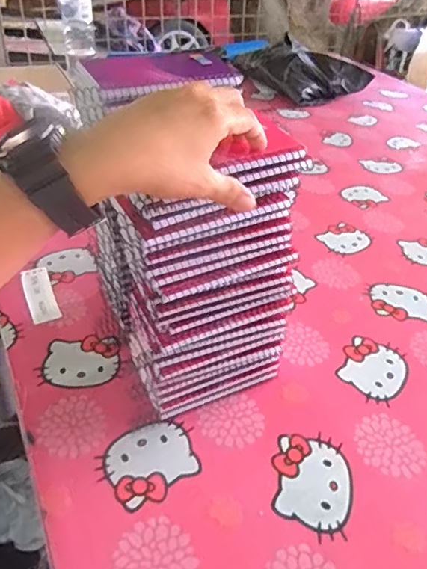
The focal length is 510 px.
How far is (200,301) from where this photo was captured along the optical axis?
0.44 m

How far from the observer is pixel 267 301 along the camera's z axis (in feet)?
1.56

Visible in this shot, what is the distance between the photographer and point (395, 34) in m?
1.78

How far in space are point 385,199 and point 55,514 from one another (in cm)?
69.7

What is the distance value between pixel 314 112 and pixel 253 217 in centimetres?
89.4

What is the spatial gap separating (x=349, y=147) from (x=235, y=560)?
33.75 inches

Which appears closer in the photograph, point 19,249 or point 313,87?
point 19,249

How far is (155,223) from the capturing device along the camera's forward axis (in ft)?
1.20

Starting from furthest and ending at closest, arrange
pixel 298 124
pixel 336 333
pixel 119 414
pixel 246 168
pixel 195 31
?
1. pixel 195 31
2. pixel 298 124
3. pixel 336 333
4. pixel 119 414
5. pixel 246 168

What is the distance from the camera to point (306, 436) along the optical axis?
19.41 inches

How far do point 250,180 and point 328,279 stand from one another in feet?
1.11

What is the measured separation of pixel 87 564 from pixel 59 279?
356mm

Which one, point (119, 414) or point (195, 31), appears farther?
point (195, 31)

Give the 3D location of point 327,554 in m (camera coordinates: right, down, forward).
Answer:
(0.090, 0.211, 0.411)

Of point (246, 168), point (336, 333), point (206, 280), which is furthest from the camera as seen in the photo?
point (336, 333)

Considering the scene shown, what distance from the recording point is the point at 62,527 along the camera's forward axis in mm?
423

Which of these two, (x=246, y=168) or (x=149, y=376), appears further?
(x=149, y=376)

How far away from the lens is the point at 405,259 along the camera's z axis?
729 mm

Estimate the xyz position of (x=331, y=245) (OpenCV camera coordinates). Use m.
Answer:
(0.177, -0.059, 0.747)

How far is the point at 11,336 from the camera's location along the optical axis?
585 mm

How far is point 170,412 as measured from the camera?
500 millimetres

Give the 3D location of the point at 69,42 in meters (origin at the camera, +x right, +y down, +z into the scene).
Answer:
(-0.418, -0.705, 1.444)

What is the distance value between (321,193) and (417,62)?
130.5 centimetres
